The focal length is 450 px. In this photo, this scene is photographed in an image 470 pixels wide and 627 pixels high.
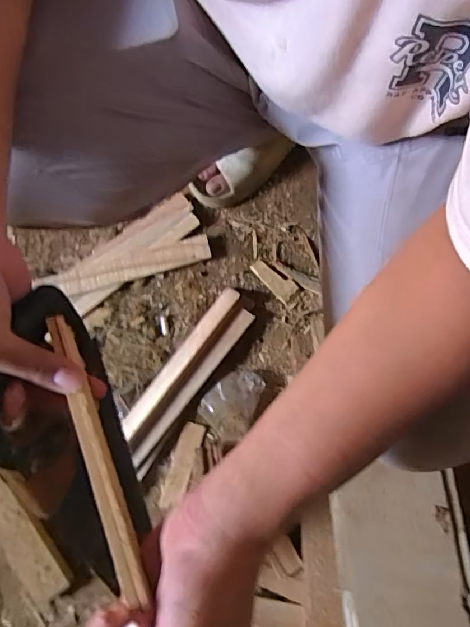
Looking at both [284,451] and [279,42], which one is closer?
[284,451]

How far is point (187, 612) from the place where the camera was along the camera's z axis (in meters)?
0.243

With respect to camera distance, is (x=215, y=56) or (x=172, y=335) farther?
(x=172, y=335)

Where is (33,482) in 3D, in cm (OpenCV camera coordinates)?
(-14.6, 12.9, 37.3)

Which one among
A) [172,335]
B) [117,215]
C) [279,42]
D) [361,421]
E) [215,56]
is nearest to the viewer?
[361,421]

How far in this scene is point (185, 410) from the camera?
688 mm

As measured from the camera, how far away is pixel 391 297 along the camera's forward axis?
28.5cm

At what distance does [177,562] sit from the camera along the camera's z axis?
26.5cm

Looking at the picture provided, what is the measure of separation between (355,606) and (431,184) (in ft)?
1.324

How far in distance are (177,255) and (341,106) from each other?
44.3 cm

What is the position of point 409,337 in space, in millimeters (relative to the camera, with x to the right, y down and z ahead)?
(110, 15, 265)

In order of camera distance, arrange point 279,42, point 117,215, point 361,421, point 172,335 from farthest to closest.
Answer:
1. point 172,335
2. point 117,215
3. point 279,42
4. point 361,421

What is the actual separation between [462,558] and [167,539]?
12.42 inches

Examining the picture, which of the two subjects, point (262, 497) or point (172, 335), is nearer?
point (262, 497)

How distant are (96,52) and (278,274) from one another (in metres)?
0.377

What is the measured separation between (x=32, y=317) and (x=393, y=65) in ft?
0.982

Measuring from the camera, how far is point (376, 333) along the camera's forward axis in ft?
0.917

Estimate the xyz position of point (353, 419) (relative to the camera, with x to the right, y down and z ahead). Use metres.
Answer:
(0.076, 0.066, 0.270)

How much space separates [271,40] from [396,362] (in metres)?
0.253

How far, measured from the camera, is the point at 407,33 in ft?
0.730

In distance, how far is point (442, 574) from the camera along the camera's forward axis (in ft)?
1.348

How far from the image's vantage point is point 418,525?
435 mm

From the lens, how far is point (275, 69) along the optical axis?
13.77 inches
